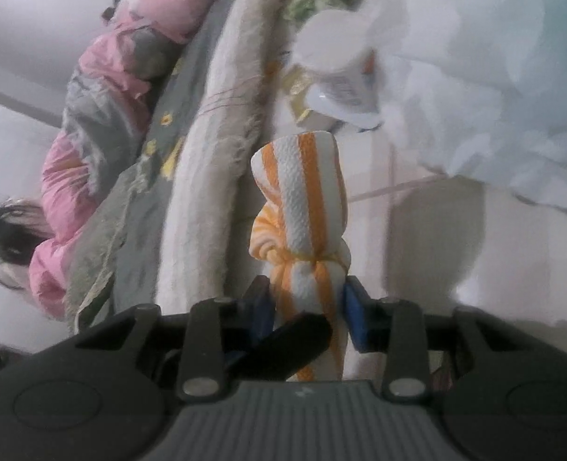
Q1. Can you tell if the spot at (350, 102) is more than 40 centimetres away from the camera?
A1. no

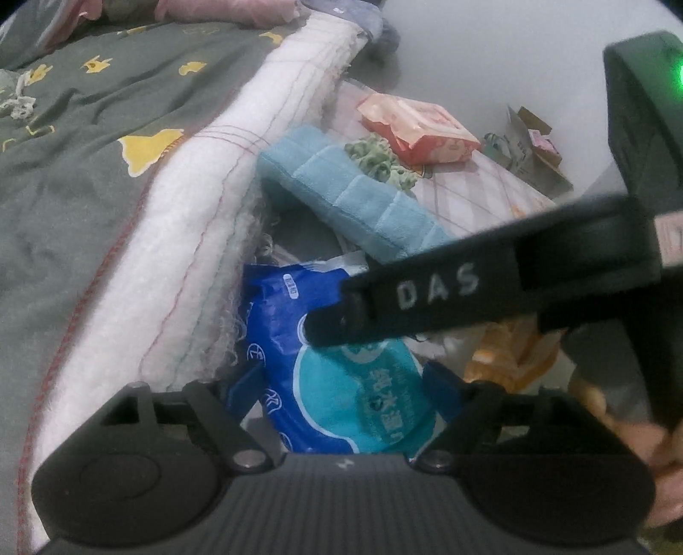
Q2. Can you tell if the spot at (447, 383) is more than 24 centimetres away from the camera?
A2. no

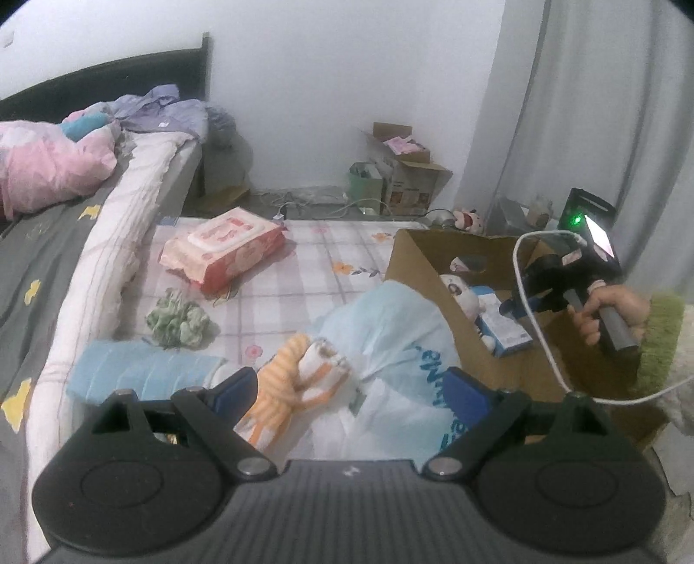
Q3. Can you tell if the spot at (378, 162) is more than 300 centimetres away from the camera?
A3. no

